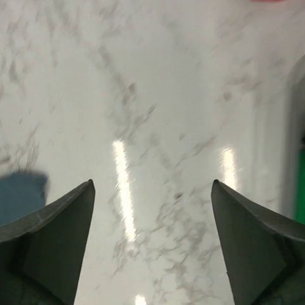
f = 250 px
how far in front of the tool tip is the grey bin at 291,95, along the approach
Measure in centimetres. The grey bin at 291,95 is 17.1 centimetres ahead.
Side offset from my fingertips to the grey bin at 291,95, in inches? Should be 6.8 inches to the right.
